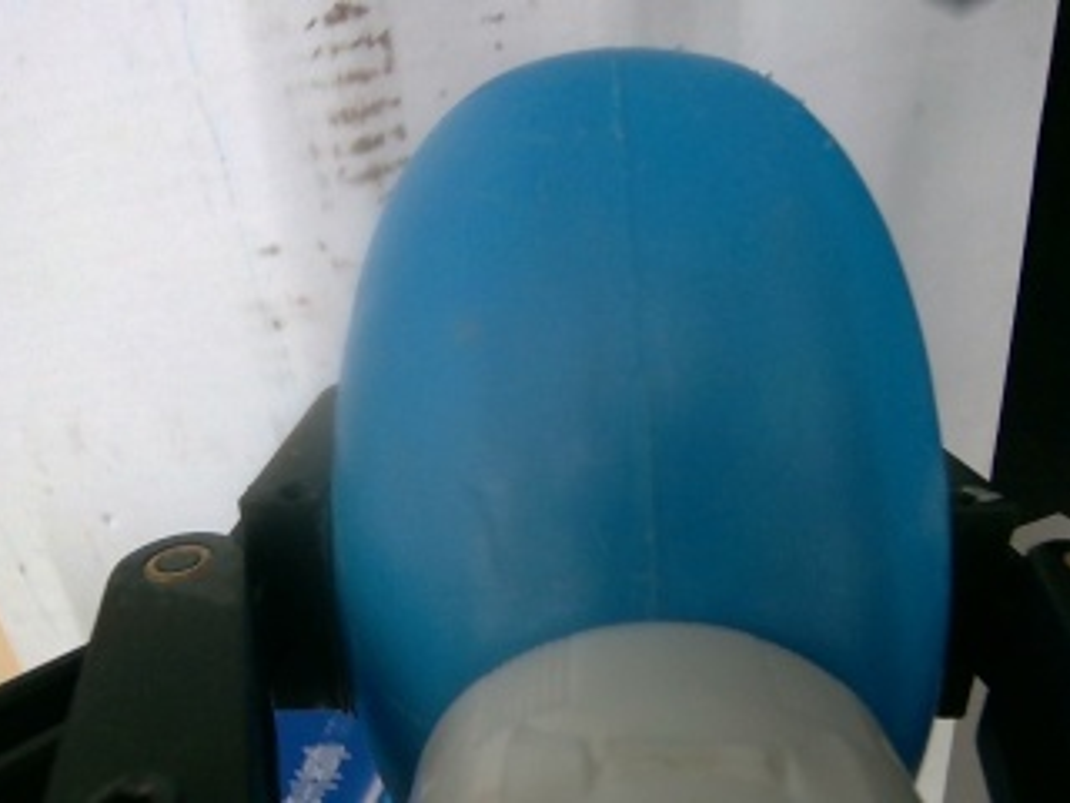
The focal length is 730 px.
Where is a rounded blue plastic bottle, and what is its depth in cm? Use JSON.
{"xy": [636, 439], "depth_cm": 6.7}
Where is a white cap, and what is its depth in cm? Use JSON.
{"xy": [653, 710], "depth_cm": 5.3}
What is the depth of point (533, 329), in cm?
7.0
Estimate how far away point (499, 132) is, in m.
0.08
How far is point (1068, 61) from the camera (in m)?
0.33
